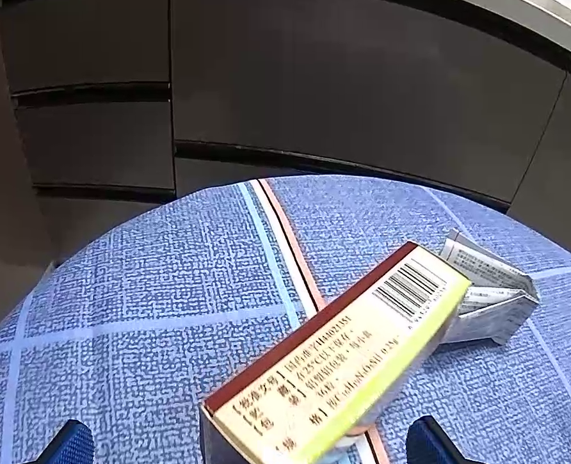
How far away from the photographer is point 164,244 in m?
0.23

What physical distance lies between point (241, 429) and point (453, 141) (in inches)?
27.12

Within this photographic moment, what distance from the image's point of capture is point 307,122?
66.9 centimetres

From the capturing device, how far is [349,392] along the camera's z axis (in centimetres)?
9.2

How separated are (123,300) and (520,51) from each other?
68.6 cm

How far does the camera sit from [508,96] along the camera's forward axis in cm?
58.2

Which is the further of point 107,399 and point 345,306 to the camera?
point 107,399

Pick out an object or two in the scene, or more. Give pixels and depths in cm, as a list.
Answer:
- cloth (148, 336): 17.9 cm
- box (327, 393): 9.1 cm

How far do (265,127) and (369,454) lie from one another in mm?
607

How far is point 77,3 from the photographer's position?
1.746 feet

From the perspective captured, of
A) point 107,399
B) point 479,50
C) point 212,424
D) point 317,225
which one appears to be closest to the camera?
point 212,424

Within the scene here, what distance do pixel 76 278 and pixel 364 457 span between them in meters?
0.18

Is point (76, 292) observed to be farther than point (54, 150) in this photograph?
No

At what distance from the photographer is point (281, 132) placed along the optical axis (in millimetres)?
684

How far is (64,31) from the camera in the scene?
564 millimetres

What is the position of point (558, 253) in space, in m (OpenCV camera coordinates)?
(0.252, 0.005, 0.300)

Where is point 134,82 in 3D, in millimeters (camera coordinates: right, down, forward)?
(-259, -281, 634)

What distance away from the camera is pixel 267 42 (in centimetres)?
58.4
